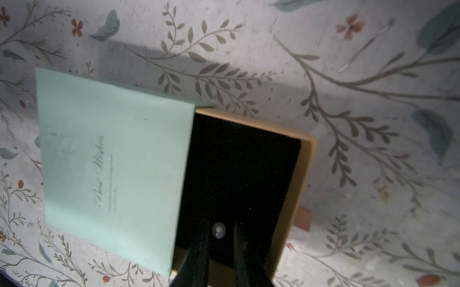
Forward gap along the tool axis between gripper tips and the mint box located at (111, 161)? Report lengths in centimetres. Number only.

1.4

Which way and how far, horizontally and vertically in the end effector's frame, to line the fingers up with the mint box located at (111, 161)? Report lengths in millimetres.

left: 64, up: 37

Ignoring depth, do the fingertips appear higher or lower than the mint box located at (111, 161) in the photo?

lower

